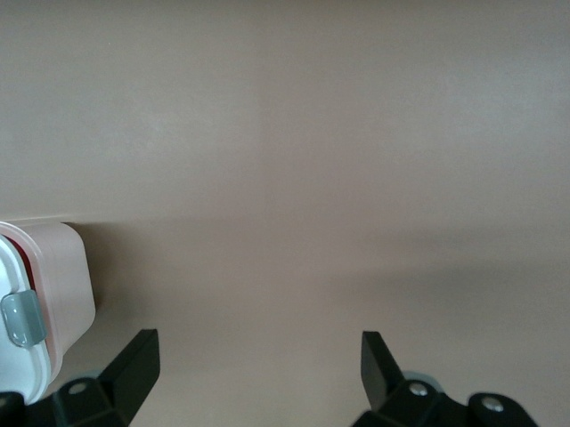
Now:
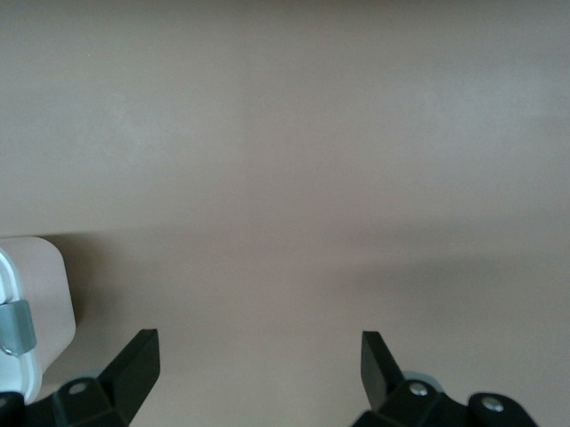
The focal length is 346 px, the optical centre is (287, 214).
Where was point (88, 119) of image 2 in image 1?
[108, 106]
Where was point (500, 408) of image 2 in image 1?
on the gripper
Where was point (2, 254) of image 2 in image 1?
[24, 237]
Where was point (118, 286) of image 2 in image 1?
[135, 274]
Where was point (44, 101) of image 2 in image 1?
[65, 89]
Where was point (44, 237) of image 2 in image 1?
[66, 222]
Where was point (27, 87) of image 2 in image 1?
[50, 75]
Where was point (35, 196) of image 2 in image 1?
[56, 183]
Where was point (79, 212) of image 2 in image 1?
[99, 199]
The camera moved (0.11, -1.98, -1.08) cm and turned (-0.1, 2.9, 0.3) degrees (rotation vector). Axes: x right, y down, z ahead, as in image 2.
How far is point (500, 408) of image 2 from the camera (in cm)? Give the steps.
Same point in image 1: it moves with the camera, so can't triangulate
Estimated depth ≈ 9.7 cm
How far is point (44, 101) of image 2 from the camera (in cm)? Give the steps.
Same point in image 1: (65, 89)
Lens distortion: small
Without the rotation = (65, 89) rotated by (0.1, -2.9, -0.3) degrees = (39, 85)
Shift in y = 85 − 101 = -16 px
Pixels from centre = 85 − 214 = -129 px
Depth = (focal length × move down − pixels from centre × move ahead) / shift = (346 × (-1.98) − (-129) × (-1.08)) / (-16) = (-685.08 − 139.32) / (-16) = -824.4 / (-16) = 51.5 cm
